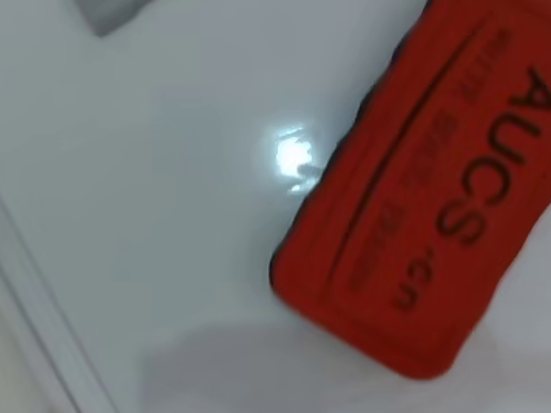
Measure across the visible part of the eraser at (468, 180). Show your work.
Real size ≈ 5.2 cm
Edge pixels: (361, 114), (536, 222)
Size in the image = √((536 - 361)² + (222 - 114)²) = 206 px
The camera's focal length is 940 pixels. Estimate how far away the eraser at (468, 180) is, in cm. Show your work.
Distance from the camera = focal length × real size / size in the image = 940 × 5.2 / 206 = 23.7 cm
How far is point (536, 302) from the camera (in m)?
0.26
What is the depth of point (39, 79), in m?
0.27
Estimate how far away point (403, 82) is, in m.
0.25
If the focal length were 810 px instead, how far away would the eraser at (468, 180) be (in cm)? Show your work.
Distance from the camera = focal length × real size / size in the image = 810 × 5.2 / 206 = 20.4 cm
